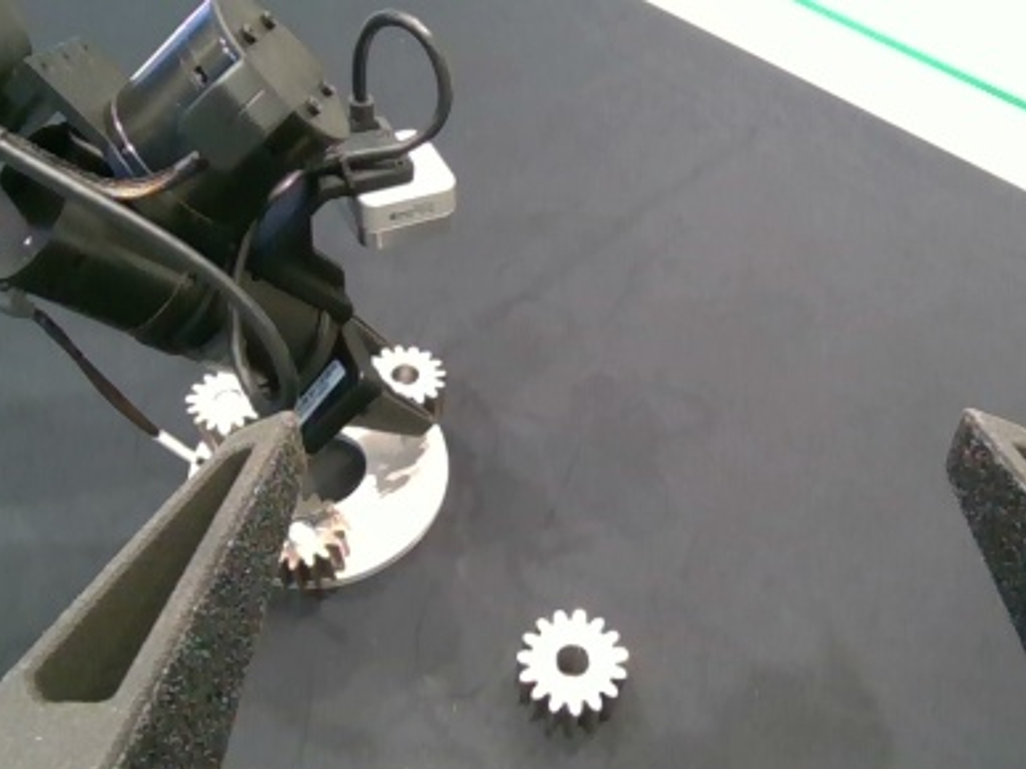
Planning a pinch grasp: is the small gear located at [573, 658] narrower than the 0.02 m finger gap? no
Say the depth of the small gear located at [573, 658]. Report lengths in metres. 0.410 m
